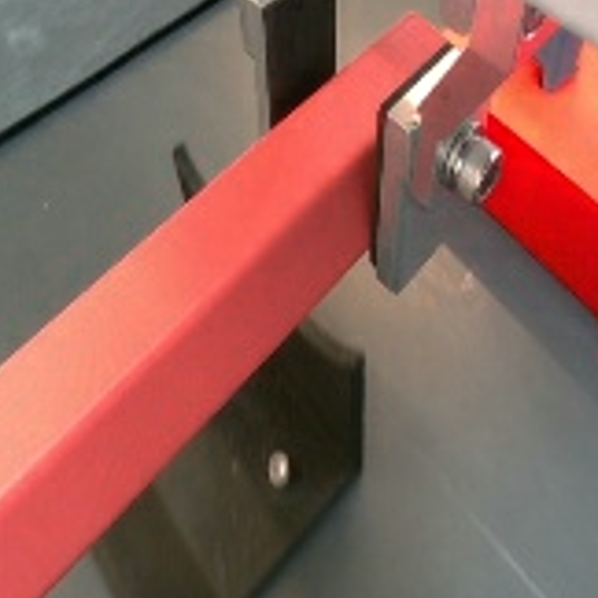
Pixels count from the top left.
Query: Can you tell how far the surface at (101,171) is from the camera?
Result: Roughly 37.2cm from the viewpoint.
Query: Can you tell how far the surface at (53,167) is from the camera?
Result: Roughly 37.8cm from the viewpoint.
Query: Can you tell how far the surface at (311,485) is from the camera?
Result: Roughly 25.7cm from the viewpoint.
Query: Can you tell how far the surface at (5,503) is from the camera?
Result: Roughly 10.2cm from the viewpoint.
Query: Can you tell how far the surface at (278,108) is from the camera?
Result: Roughly 15.5cm from the viewpoint.
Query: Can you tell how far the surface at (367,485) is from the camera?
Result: Roughly 26.2cm from the viewpoint.
